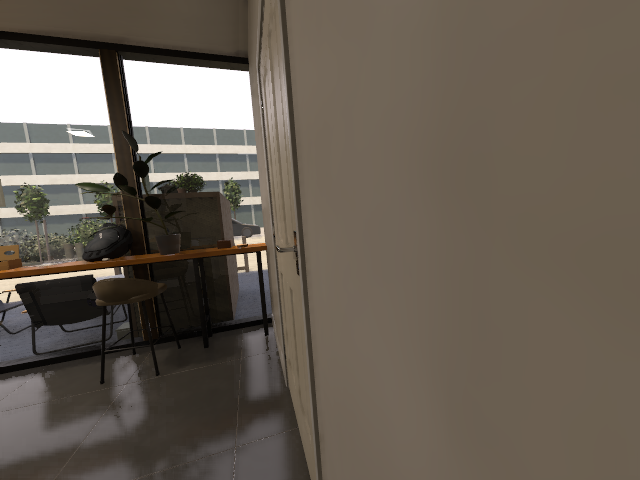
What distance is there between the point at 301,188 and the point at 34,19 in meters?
2.760

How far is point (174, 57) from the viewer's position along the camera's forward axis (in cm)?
215.2

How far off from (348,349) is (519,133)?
1.230 feet

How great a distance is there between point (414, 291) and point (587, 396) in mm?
119

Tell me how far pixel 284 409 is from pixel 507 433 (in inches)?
61.82

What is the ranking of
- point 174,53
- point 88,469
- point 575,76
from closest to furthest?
point 575,76 < point 88,469 < point 174,53

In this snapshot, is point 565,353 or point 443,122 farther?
point 443,122

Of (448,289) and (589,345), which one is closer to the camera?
(589,345)

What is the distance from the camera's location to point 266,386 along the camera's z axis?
5.273ft

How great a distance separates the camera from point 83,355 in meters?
2.126

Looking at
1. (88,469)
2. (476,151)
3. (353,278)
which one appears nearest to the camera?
(476,151)

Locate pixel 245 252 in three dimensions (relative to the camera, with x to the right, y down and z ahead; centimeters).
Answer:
(-68.1, 11.4, 216.9)

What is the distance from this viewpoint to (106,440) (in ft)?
4.204

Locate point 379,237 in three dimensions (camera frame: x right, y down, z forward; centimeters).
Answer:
(6.8, -0.3, 27.1)

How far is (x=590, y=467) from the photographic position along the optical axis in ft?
0.360

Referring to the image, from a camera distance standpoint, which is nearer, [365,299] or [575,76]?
[575,76]

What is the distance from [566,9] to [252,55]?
7.276 feet

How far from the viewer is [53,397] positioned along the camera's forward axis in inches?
64.90

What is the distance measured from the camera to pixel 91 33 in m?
1.899

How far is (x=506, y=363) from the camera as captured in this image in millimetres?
143

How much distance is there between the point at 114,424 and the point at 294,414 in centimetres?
105.5

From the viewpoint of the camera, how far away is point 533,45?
0.115m

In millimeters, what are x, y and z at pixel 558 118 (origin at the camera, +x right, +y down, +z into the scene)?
(109, -56, 109)
